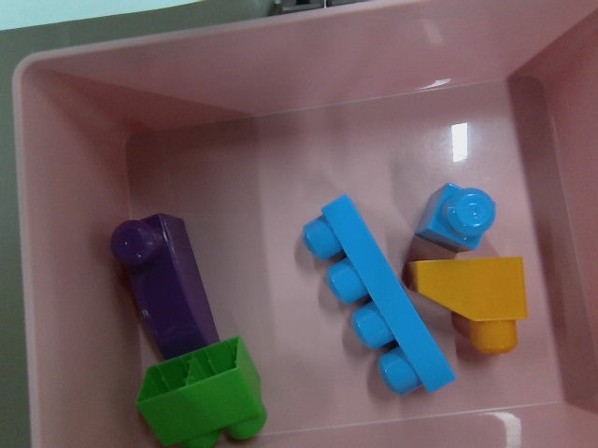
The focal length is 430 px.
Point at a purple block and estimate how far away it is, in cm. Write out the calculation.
Location: (152, 245)
Opposite edges: (143, 220), (184, 353)
Span in the image = sqrt((184 - 143)^2 + (353 - 220)^2) = 139 px
Real span: about 8.7 cm
Distance = focal length * real span / span in the image = 430 * 8.7 / 139 = 26.9 cm
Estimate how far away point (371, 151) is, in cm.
30.5
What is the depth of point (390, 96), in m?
0.309
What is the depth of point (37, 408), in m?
0.203
